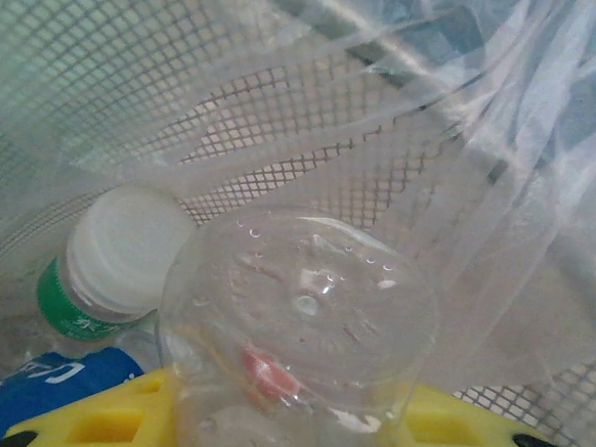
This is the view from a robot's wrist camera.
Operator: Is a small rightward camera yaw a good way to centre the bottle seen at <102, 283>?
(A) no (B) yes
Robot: A
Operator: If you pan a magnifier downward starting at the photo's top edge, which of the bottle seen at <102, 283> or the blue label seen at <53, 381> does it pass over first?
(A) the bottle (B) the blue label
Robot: A
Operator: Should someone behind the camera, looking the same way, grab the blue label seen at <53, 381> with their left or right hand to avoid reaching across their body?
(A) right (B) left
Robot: B
